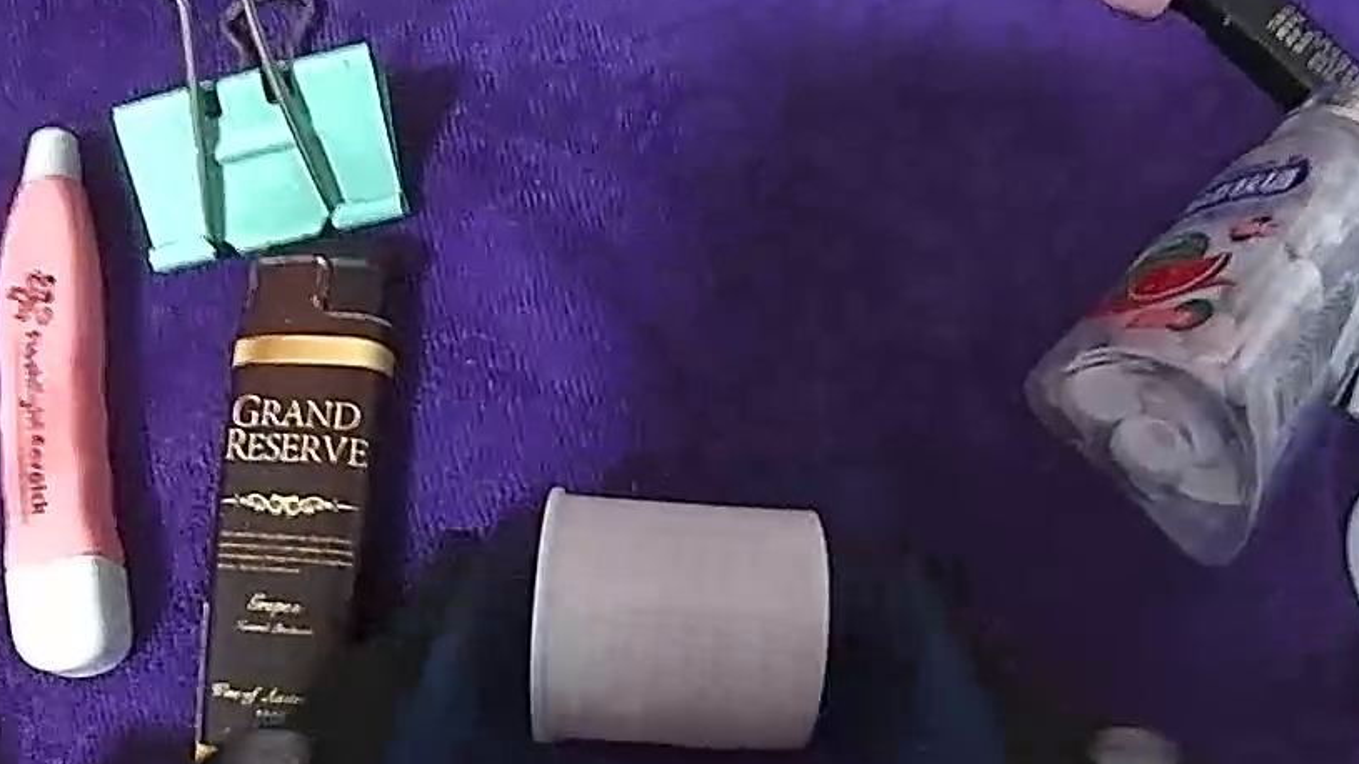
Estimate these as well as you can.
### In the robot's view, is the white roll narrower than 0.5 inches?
no

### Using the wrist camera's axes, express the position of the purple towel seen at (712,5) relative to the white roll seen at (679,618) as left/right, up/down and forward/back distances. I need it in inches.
right: 0.2 inches, up: 3.3 inches, forward: 2.9 inches

